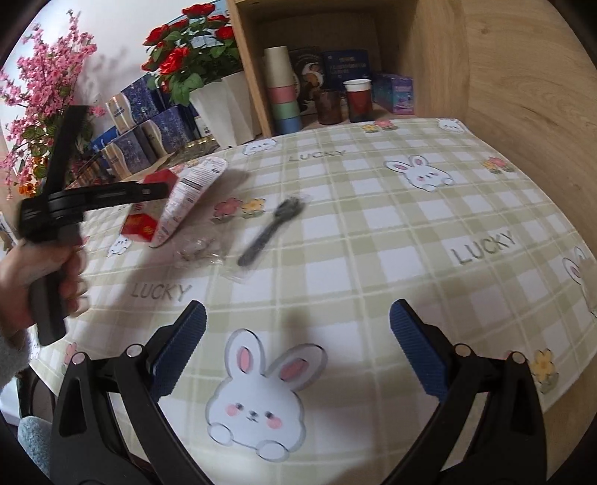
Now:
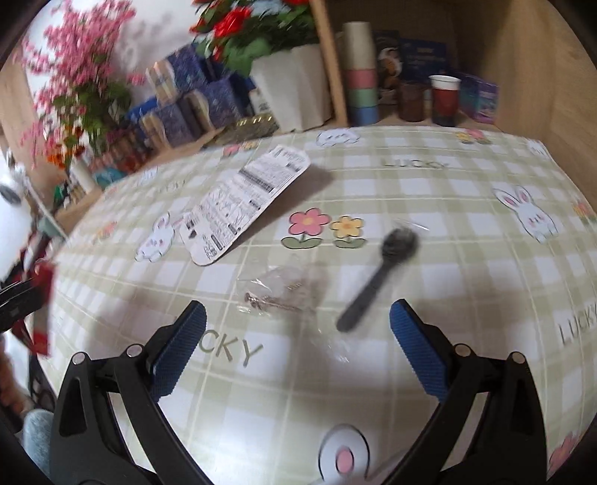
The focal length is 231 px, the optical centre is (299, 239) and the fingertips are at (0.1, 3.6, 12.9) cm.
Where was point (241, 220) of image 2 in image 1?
[181, 212]
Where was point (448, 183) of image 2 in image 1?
[341, 163]
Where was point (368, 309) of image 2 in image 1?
[260, 252]
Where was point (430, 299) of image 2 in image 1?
[308, 240]
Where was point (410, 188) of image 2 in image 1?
[306, 173]
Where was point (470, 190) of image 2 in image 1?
[360, 165]
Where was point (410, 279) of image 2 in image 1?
[293, 229]
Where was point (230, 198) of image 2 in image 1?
[174, 200]
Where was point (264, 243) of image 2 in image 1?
[196, 225]
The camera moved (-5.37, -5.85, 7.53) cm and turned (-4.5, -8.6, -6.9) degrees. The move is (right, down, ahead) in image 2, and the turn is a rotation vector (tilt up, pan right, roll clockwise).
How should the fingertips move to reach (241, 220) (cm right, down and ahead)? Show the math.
Same point in image 1: (181, 212)
Lens distortion: too large to triangulate
Depth by eye ≈ 23.1 cm
Right of the camera = (x − centre x) × depth ÷ focal length = (241 − 299) × 23.1 ÷ 231 = -5.8 cm
Down from the camera = (y − centre y) × depth ÷ focal length = (220 − 239) × 23.1 ÷ 231 = -1.9 cm
Offset = (right, down, depth) − fingertips = (-5.8, -1.9, 23.1) − (0.1, 3.6, 12.9) = (-5.9, -5.5, 10.2) cm
If I closed now, would that point be between the fingertips? no
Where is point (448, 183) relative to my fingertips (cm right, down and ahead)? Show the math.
Same point in image 1: (341, 163)
Lens distortion: too large to triangulate
Depth by eye ≈ 22.5 cm
Right of the camera ≈ 17.7 cm
Down from the camera ≈ -6.6 cm
Offset = (right, down, depth) − fingertips = (17.7, -6.6, 22.5) − (0.1, 3.6, 12.9) = (17.6, -10.2, 9.6) cm
If I closed now, would that point be between the fingertips? no
